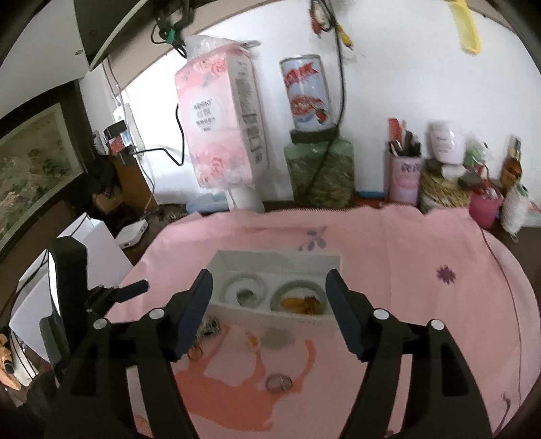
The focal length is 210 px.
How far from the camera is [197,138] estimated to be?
1.148ft

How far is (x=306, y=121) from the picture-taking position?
27.4 centimetres

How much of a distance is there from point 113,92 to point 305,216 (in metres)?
0.69

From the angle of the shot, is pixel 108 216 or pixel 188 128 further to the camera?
pixel 108 216

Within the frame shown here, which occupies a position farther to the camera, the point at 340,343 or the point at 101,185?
the point at 101,185

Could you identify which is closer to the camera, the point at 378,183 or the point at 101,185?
the point at 378,183

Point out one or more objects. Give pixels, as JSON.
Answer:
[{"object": "loose ring", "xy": [279, 383]}]

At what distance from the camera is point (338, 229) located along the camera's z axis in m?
0.34

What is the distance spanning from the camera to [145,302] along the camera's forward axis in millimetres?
302

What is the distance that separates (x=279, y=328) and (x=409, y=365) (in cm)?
15.9

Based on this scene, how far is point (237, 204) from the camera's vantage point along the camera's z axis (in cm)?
41.5

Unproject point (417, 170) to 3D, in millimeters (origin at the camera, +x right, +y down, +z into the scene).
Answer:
(246, -84, 272)

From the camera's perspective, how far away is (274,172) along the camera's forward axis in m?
0.45

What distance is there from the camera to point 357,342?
6.5 cm

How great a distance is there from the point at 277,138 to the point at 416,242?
324 millimetres

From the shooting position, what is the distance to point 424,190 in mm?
283

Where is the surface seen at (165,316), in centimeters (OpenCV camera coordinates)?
(-4.2, 3.9, 7.0)

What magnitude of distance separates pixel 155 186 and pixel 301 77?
23.70 inches
